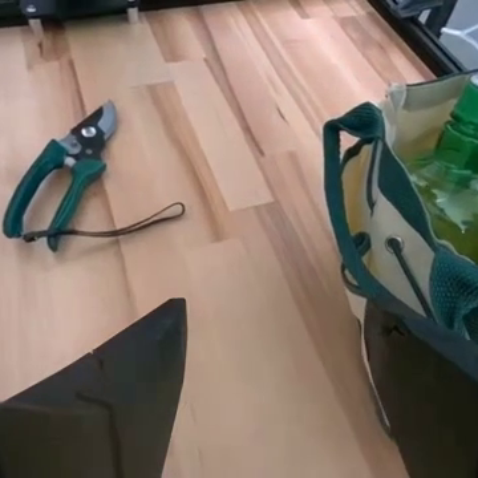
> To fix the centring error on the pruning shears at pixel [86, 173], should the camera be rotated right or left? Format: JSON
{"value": "left"}
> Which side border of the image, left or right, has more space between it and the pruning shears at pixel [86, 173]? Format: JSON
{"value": "right"}
